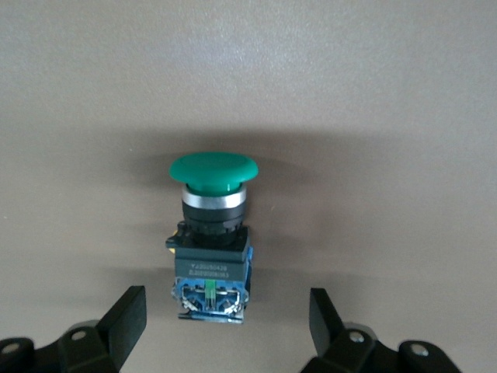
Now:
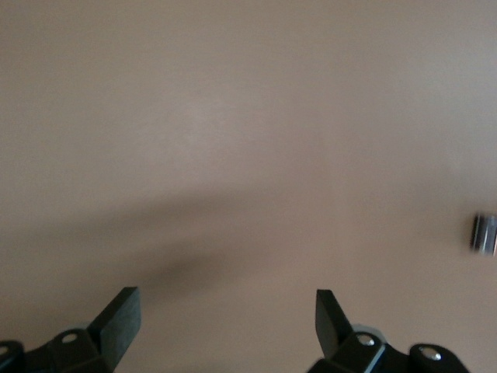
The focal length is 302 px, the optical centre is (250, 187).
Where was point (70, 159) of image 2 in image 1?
out of view
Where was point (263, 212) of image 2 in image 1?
[177, 120]
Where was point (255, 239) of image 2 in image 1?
[142, 186]
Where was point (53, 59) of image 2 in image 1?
out of view
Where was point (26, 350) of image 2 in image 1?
on the gripper
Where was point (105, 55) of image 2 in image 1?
out of view
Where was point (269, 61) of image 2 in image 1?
out of view
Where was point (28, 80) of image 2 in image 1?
out of view
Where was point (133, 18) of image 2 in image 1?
out of view
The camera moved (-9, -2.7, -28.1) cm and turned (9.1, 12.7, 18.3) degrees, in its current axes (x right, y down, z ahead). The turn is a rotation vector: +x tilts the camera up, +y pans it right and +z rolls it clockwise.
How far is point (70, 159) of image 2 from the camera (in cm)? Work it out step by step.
Match in image 1: out of view, so can't triangulate
Depth ≈ 35.9 cm
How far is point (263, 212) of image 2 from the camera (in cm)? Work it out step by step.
Match in image 1: (177, 120)
Lens distortion: small
Corrected for the turn = (177, 120) rotated by (-9.1, -12.7, -18.3) degrees = (92, 204)
Parallax in x = 92 - 263 = -171 px
Pixels from centre = 92 - 250 = -158 px
Depth = (focal length × move right - pixels from centre × move ahead) / parallax = (302 × (-9) - (-158) × (-28.1)) / (-171) = (-2718 - 4439.8) / (-171) = -7157.8 / (-171) = 41.9 cm
